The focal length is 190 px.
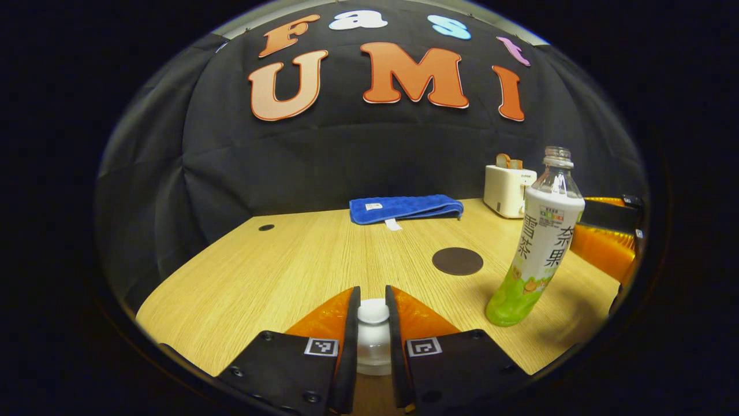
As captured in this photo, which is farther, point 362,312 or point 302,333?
point 362,312

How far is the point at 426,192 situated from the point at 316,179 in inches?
15.31

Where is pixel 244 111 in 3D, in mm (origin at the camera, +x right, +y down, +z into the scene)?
(-445, -404, 449)

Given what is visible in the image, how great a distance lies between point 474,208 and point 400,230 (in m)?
0.290

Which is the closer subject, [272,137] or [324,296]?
[324,296]

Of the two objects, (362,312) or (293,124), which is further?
(293,124)

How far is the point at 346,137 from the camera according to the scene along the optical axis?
0.547 meters

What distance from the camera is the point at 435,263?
308mm

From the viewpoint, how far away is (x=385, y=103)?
0.491 meters

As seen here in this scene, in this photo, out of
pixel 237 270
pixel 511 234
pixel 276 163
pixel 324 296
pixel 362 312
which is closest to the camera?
pixel 362 312

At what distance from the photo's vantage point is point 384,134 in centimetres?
54.0

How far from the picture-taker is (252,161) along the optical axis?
53.7cm

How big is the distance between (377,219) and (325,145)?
319 mm

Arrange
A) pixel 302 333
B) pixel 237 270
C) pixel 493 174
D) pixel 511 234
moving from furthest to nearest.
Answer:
pixel 493 174, pixel 511 234, pixel 237 270, pixel 302 333

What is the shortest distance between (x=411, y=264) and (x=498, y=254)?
0.181m

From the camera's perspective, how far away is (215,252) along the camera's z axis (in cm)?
36.0

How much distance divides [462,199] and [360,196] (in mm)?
383

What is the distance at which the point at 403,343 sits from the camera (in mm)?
69

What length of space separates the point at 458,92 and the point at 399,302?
2.195 feet

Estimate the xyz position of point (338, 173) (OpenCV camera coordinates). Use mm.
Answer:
(-108, -147, 606)

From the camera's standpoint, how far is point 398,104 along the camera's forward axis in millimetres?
488

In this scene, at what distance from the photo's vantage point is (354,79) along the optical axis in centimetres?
45.1

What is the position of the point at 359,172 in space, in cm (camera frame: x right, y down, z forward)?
(-3.5, -14.8, 60.6)
